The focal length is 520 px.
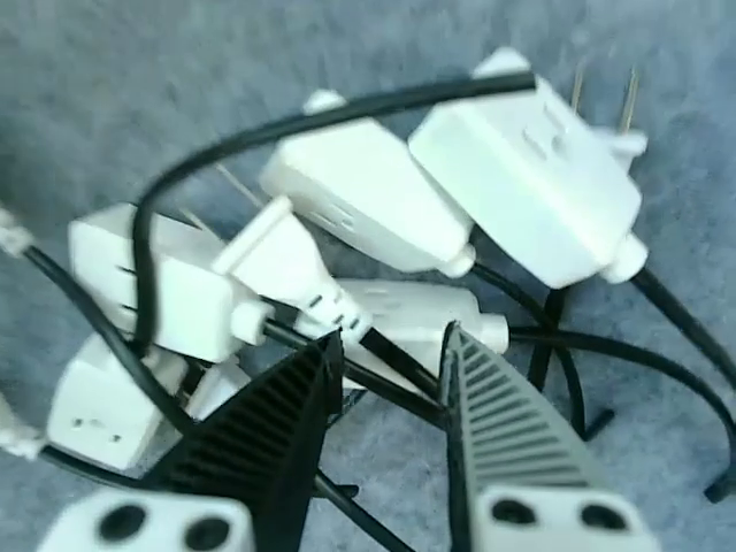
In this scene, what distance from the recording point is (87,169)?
6.68 inches

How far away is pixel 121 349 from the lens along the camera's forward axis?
162 millimetres

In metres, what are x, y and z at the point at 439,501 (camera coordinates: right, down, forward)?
(0.028, 0.084, 0.197)

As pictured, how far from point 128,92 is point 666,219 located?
169 mm

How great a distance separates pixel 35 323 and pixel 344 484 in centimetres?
12.8

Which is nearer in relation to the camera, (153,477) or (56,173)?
(153,477)

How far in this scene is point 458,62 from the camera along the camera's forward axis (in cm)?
15.0

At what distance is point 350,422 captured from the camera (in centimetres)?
18.9

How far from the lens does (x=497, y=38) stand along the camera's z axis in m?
0.147

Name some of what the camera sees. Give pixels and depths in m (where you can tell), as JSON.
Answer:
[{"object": "white two-prong plug", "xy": [284, 261], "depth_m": 0.145}, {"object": "black cord", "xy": [346, 112]}]

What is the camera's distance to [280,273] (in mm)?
146

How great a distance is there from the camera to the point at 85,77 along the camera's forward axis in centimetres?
16.1

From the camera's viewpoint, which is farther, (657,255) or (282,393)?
(657,255)

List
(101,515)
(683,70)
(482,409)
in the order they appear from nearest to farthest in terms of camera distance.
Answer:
(101,515), (482,409), (683,70)

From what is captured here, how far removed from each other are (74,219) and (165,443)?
0.291ft

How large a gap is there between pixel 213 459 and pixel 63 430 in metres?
0.121

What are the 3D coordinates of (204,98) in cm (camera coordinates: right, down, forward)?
(-5.0, -5.6, 16.1)

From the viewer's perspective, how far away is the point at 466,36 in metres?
0.148
